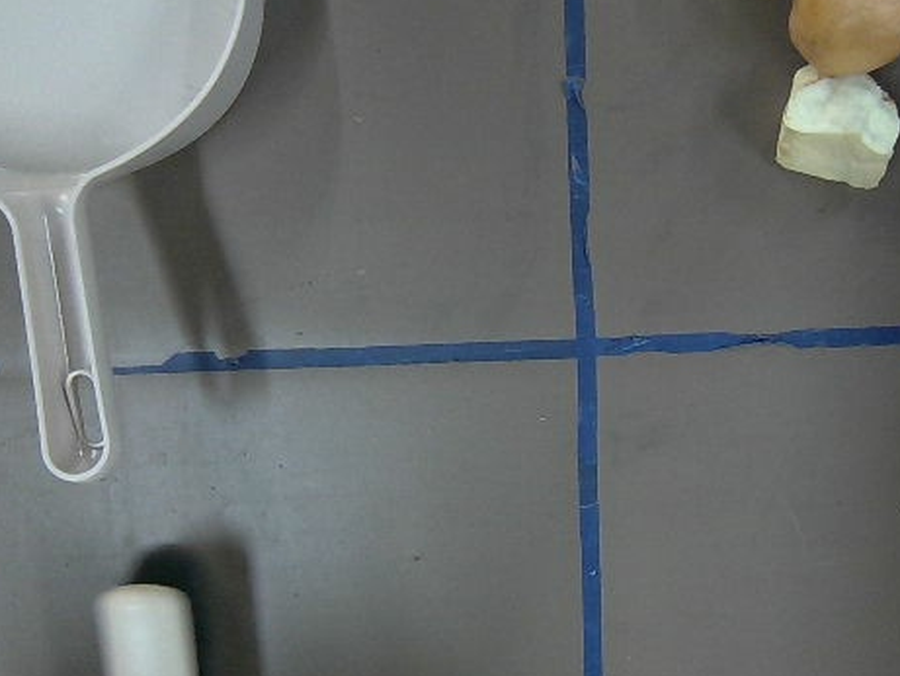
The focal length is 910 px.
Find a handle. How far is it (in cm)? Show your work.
Location: (51, 249)
Opposite edges: (41, 192), (84, 479)
Apparent span = √((84 − 41)² + (479 − 192)²) = 290 px
True span ≈ 12.8 cm
Depth = focal length × true span / apparent span = 910 × 12.8 / 290 = 40.2 cm
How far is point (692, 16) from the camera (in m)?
0.449
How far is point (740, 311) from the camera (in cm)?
47.2
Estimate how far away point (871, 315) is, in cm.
47.5
